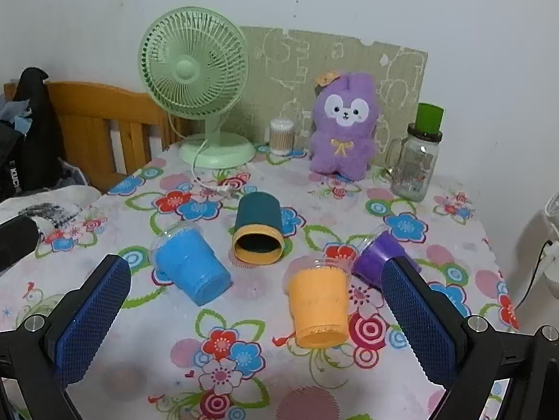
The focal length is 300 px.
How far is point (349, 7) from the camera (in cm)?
56.1
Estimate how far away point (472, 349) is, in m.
0.053
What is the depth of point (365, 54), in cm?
59.6
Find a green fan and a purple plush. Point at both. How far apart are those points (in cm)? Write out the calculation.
Green fan: at (193, 53), depth ≈ 49.1 cm
Purple plush: at (346, 106), depth ≈ 58.7 cm
Offset across the image ≈ 30.1 cm
Depth offset = 58.7 - 49.1 = 9.6 cm
Straight-line distance = sqrt(offset across the image^2 + depth offset^2) = sqrt(30.1^2 + 9.6^2) = 31.6 cm
